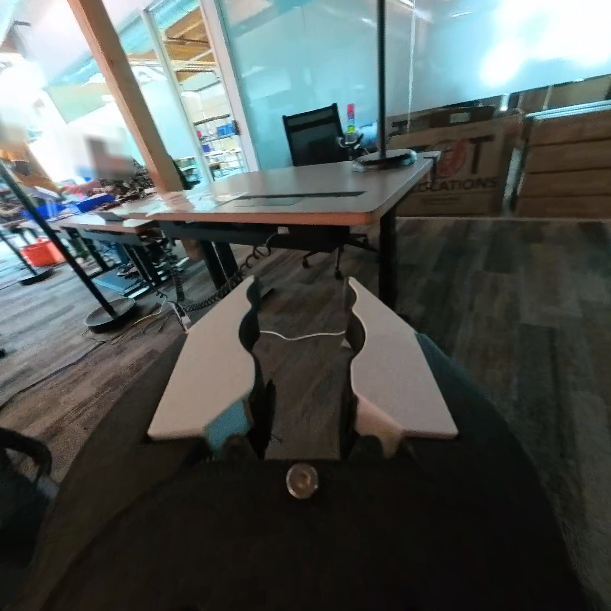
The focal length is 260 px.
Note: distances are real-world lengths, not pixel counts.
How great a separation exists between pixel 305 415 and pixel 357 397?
3.744 feet

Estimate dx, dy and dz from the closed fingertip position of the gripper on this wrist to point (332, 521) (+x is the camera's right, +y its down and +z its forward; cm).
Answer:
(0.5, 5.3, -10.7)

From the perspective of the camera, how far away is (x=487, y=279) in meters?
1.67

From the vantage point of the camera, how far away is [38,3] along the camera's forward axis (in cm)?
371.2

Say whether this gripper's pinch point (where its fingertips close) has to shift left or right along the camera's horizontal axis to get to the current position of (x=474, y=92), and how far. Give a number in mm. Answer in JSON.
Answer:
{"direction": "right", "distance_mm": 1296}

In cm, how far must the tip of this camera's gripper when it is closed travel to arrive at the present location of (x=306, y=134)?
220.7

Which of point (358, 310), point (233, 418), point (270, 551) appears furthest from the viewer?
point (358, 310)

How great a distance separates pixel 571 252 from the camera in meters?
1.74

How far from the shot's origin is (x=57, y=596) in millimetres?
39

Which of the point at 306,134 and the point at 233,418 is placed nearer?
the point at 233,418

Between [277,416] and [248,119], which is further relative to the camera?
[248,119]

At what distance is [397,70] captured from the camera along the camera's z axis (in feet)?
6.97

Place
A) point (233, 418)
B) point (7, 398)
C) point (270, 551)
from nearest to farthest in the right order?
point (270, 551)
point (233, 418)
point (7, 398)

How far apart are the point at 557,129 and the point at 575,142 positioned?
0.520 feet

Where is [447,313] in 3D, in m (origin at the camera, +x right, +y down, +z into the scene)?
(0.817, 0.045, 1.474)

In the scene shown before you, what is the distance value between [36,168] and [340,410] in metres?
2.99

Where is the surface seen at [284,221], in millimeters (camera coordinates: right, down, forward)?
(-61, -238, 726)

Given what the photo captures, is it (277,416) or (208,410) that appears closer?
(208,410)

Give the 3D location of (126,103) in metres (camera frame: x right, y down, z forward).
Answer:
(-1.435, -1.616, 2.052)

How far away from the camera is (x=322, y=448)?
0.99 m

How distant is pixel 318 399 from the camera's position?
3.858 feet

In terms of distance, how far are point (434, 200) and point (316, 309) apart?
1.88 meters

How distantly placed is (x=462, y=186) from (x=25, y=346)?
4.00 m

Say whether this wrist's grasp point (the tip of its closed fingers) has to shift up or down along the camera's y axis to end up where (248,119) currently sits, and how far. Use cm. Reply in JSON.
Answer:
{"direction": "up", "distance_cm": 219.8}

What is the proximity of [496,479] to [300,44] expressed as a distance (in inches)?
133.24

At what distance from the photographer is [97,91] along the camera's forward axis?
426.1 centimetres

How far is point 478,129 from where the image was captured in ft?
7.07
